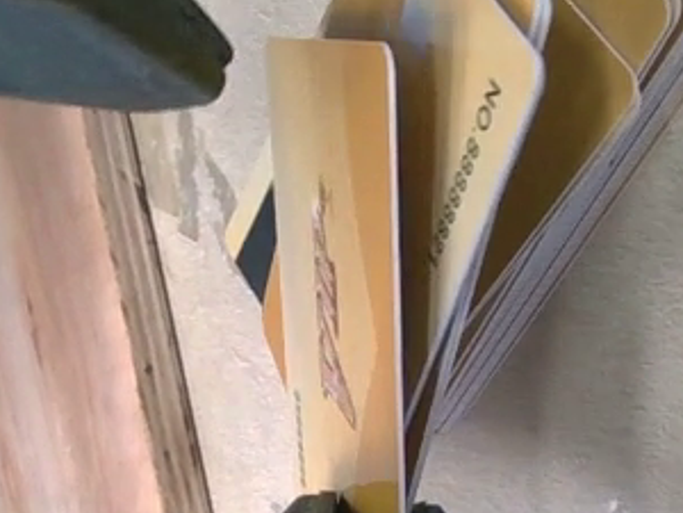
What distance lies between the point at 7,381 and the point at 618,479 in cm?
22.2

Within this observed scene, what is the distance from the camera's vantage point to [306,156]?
132 mm

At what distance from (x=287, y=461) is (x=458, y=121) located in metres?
0.13

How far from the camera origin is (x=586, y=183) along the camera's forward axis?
0.13 metres

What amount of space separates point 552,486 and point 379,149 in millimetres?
74

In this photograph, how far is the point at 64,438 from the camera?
0.939 ft

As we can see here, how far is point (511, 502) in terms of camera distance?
0.551ft

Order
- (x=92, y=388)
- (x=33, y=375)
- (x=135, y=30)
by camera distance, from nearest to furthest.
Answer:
(x=135, y=30)
(x=92, y=388)
(x=33, y=375)

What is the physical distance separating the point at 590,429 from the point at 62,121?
6.42 inches

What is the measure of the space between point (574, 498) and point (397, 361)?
5.7cm

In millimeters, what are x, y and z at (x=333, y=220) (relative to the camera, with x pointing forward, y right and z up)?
(127, -1, 4)

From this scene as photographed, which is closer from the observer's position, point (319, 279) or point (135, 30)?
point (135, 30)

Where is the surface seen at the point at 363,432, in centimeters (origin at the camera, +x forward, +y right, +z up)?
(12.7, 0.3, -2.3)

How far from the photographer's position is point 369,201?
0.392 ft

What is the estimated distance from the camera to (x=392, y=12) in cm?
12.1

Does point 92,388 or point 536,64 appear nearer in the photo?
point 536,64

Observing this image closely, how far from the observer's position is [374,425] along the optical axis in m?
0.12

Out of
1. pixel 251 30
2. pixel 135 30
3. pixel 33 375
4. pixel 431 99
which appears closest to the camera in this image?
pixel 135 30

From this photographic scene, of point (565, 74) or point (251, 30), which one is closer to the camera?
point (565, 74)

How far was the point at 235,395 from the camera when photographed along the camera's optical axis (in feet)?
0.77

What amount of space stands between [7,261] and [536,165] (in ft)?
0.69

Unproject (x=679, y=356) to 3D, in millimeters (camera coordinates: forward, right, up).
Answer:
(138, 49, -14)

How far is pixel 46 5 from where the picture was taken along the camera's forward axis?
0.08m
